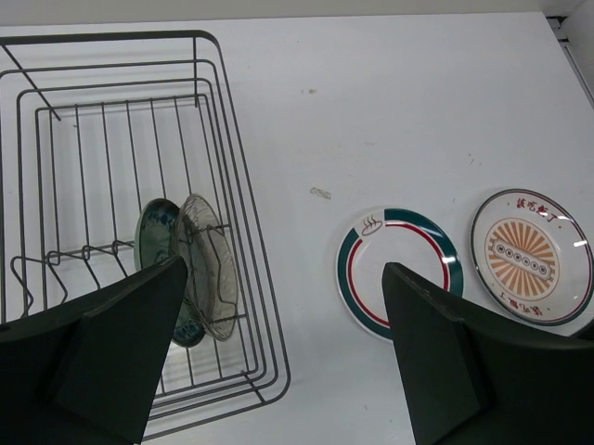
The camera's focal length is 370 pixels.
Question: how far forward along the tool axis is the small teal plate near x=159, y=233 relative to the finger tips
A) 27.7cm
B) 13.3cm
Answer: B

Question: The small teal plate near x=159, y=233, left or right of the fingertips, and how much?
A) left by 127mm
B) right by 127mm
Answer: A

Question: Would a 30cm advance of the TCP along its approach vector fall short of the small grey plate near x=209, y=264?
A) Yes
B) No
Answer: B

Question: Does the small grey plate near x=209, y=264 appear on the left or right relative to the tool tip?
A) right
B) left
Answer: B

